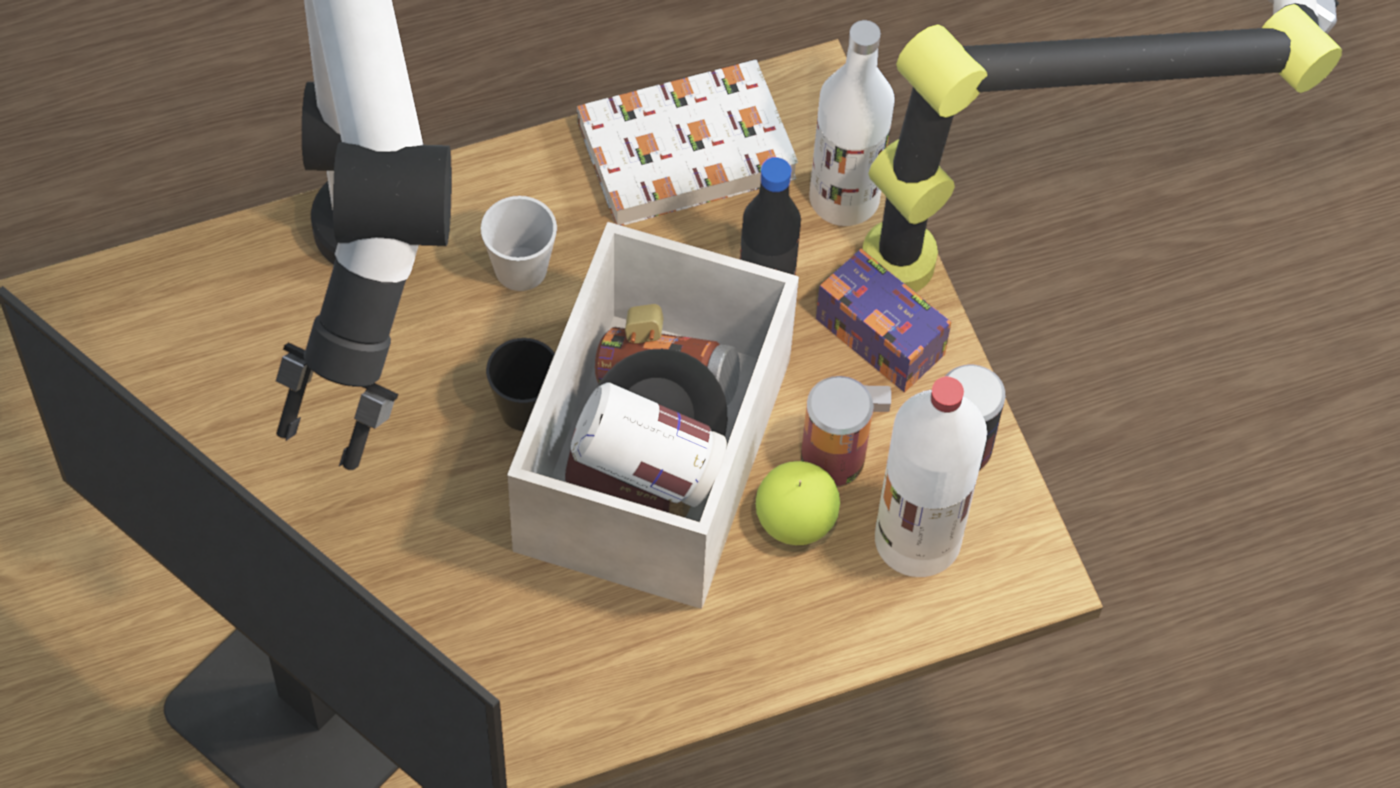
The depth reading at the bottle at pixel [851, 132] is 10.1 feet.
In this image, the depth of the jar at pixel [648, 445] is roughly 9.4 feet.
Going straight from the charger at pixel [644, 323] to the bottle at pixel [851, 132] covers 1.0 feet.
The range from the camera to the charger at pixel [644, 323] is 9.9 feet.
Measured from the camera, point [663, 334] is 10.0 feet away.
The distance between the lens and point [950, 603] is 9.9 feet.
